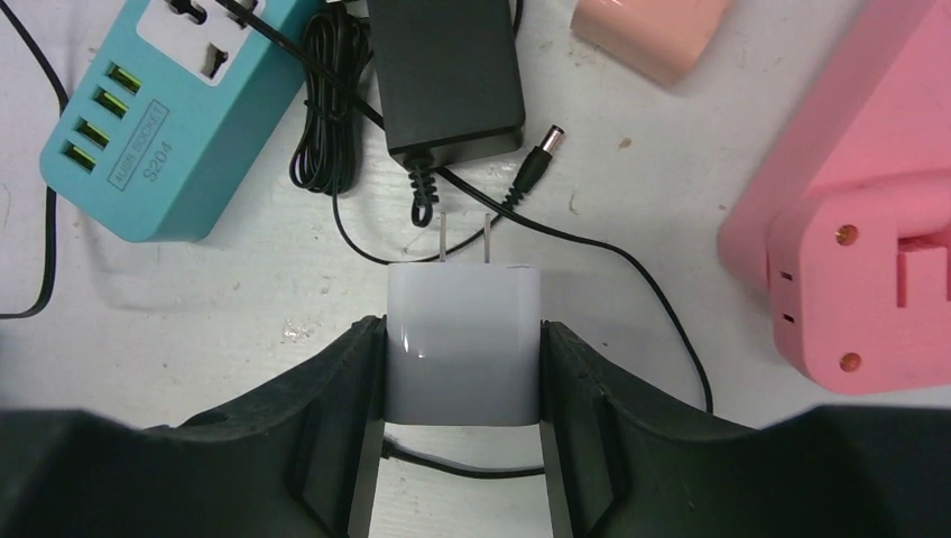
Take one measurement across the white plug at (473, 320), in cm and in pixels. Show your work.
Real span ≈ 3.9 cm
Edges: (387, 319), (540, 321)
Span in pixels = √((540 − 387)² + (321 − 319)²) = 153 px
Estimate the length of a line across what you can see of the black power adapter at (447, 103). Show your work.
Real span ≈ 4.3 cm
Edges: (383, 114), (522, 92)
Span in pixels = √((522 − 383)² + (114 − 92)²) = 141 px
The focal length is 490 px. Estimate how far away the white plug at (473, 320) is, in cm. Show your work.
Distance = focal length × real span / span in pixels = 490 × 3.9 / 153 = 12.5 cm
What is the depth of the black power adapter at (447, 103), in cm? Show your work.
Distance = focal length × real span / span in pixels = 490 × 4.3 / 141 = 14.9 cm
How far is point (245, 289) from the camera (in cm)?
19.6
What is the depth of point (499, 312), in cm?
12.4
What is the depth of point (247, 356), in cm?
19.8
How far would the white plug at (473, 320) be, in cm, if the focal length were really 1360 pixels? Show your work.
Distance = focal length × real span / span in pixels = 1360 × 3.9 / 153 = 34.7 cm
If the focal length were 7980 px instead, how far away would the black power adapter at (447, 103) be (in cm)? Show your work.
Distance = focal length × real span / span in pixels = 7980 × 4.3 / 141 = 243.4 cm
